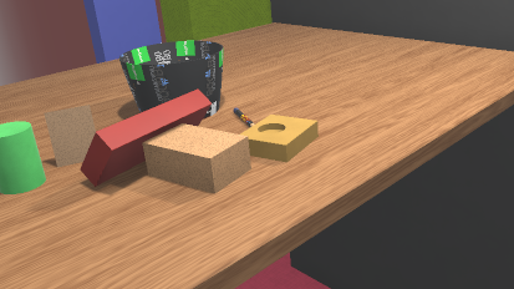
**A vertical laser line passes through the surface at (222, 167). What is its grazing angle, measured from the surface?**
0 deg

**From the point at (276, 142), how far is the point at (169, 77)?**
21.0 cm

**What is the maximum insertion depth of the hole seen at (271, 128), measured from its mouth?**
0.9 cm

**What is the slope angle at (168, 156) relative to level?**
89 deg

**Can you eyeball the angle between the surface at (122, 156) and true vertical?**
40 deg

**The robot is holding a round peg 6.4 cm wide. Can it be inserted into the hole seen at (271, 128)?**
nope

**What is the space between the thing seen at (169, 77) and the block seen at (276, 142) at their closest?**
11.6 cm

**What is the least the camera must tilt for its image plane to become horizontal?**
67 deg

